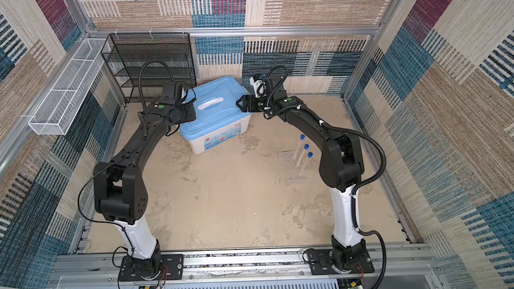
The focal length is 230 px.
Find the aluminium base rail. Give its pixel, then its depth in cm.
(276, 275), 73.0 cm
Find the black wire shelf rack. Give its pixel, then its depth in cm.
(144, 63), 72.6 cm
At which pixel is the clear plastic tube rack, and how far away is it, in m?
(295, 168), 0.927 m
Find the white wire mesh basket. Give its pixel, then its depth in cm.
(58, 112), 71.8 cm
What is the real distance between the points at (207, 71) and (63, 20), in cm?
60.2
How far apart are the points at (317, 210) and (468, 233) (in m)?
0.401
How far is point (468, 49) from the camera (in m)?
0.640
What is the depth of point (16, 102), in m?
0.632
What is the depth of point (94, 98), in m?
1.008
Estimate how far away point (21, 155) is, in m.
0.646
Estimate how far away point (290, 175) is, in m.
0.942
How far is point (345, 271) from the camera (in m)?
0.713
